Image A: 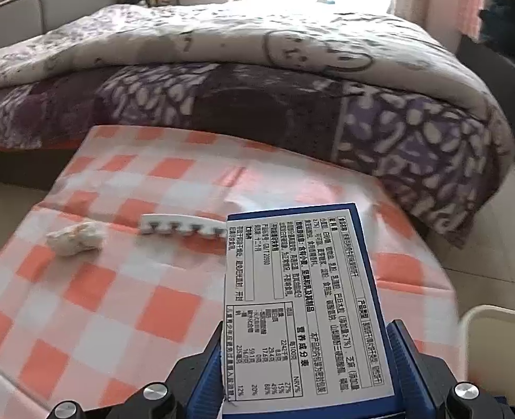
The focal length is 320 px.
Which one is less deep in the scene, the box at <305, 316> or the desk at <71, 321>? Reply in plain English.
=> Looking at the box at <305, 316> and the desk at <71, 321>, what sits nearer the lens is the box.
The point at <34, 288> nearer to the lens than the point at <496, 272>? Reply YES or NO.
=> YES
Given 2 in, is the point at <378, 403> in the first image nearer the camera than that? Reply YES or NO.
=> NO
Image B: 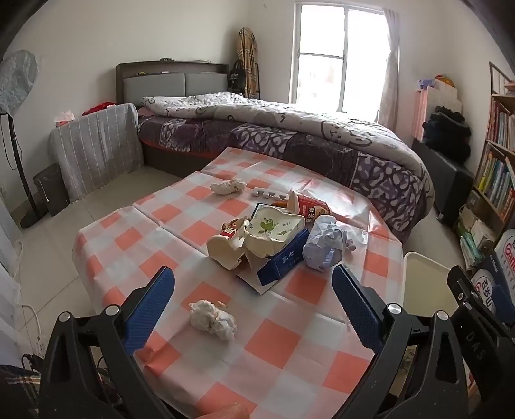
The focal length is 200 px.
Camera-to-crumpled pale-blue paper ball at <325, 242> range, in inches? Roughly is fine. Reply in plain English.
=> The image puts the crumpled pale-blue paper ball at <325, 242> at a depth of 11 in.
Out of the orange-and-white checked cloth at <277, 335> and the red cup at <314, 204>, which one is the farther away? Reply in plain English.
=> Checking the orange-and-white checked cloth at <277, 335> against the red cup at <314, 204>, the farther from the camera turns out to be the red cup.
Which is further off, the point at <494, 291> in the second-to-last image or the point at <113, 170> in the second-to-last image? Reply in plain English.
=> Out of the point at <494, 291> in the second-to-last image and the point at <113, 170> in the second-to-last image, the one further from the camera is the point at <494, 291> in the second-to-last image.
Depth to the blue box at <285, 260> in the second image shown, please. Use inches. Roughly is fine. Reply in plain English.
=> The distance between the camera and the blue box at <285, 260> in the second image shown comes out to 12 in.
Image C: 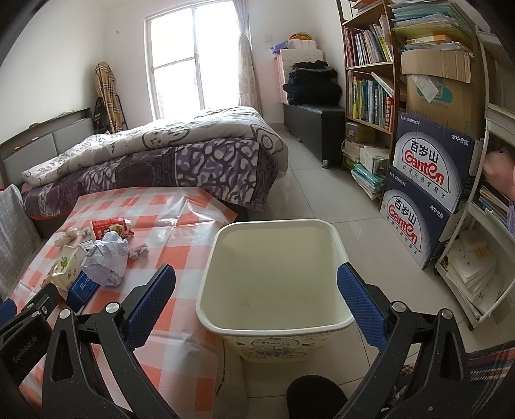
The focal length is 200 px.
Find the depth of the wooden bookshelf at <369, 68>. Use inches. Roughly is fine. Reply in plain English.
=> From the lens, the wooden bookshelf at <369, 68> is about 26 in away.
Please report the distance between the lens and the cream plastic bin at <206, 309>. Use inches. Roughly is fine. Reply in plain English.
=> The camera is separated from the cream plastic bin at <206, 309> by 10 in.
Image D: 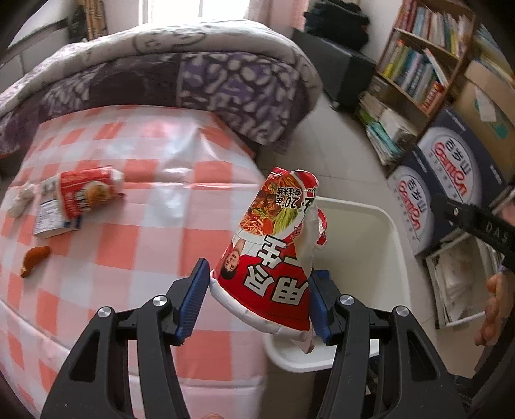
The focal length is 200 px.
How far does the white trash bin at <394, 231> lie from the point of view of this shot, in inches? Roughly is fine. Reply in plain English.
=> The camera is separated from the white trash bin at <394, 231> by 11 in.
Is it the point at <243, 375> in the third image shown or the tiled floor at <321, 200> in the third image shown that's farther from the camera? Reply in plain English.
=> Comparing how far the point at <243, 375> in the third image shown and the tiled floor at <321, 200> in the third image shown are from the camera, the farther is the tiled floor at <321, 200> in the third image shown.
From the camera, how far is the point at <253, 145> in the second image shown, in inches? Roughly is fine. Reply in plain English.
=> The distance from the camera to the point at <253, 145> in the second image shown is 30 in.
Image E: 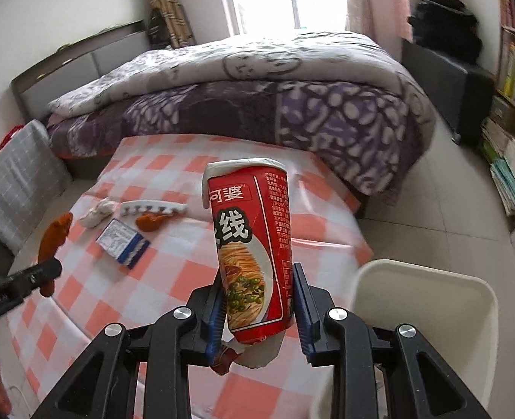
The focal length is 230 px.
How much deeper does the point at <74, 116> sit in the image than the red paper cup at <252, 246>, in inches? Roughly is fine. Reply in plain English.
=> Behind the red paper cup at <252, 246>, at a greater camera distance, sits the point at <74, 116>, by 32 in.
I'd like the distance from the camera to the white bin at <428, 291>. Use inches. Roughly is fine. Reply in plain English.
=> The range from the camera to the white bin at <428, 291> is 9 in.
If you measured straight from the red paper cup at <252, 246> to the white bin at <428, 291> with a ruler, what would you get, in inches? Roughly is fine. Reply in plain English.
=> The estimated distance from the white bin at <428, 291> to the red paper cup at <252, 246> is 11 in.
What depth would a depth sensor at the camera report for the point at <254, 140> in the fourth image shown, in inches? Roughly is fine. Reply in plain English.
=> By my estimate, the point at <254, 140> in the fourth image shown is 16 in from the camera.
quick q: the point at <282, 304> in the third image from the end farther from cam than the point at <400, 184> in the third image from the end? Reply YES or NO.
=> NO
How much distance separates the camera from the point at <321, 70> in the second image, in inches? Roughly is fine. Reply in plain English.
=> Relative to the camera, the point at <321, 70> in the second image sits at a depth of 82 in.
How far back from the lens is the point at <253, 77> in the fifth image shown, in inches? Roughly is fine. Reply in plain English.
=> From the lens, the point at <253, 77> in the fifth image shown is about 20 in away.
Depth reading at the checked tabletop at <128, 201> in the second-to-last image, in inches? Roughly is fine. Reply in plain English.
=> The checked tabletop at <128, 201> in the second-to-last image sits 9 in from the camera.
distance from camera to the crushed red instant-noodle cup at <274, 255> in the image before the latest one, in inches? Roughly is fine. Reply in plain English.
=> Looking through the camera, the crushed red instant-noodle cup at <274, 255> in the image before the latest one is about 4 in away.
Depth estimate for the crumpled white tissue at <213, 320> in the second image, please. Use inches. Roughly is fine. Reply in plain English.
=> From the lens, the crumpled white tissue at <213, 320> in the second image is about 8 in away.
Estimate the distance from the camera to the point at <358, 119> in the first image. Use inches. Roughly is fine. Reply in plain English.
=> The z-distance from the camera to the point at <358, 119> in the first image is 20 in.
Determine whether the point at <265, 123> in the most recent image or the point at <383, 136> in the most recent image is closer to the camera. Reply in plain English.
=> Looking at the point at <265, 123> in the most recent image and the point at <383, 136> in the most recent image, the camera sits closer to the point at <383, 136> in the most recent image.
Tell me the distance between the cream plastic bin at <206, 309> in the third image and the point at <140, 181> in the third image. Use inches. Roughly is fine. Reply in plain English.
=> Measured in 3D, the distance from the cream plastic bin at <206, 309> in the third image to the point at <140, 181> in the third image is 22 in.
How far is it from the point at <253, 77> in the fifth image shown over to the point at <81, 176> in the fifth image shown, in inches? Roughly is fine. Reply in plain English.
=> The direct distance between the point at <253, 77> in the fifth image shown and the point at <81, 176> in the fifth image shown works out to 48 in.
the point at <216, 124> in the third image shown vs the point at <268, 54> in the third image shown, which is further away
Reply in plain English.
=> Depth comparison of the point at <216, 124> in the third image shown and the point at <268, 54> in the third image shown: the farther is the point at <268, 54> in the third image shown.
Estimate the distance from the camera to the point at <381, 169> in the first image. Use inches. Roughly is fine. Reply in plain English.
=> The image puts the point at <381, 169> in the first image at a depth of 20 in.
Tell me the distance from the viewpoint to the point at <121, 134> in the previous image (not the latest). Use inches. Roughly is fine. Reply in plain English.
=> The depth of the point at <121, 134> in the previous image (not the latest) is 11 in.
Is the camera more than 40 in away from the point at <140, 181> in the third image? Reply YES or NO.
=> NO
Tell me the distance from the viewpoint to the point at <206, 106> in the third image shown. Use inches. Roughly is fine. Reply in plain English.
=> The depth at the point at <206, 106> in the third image shown is 94 in.
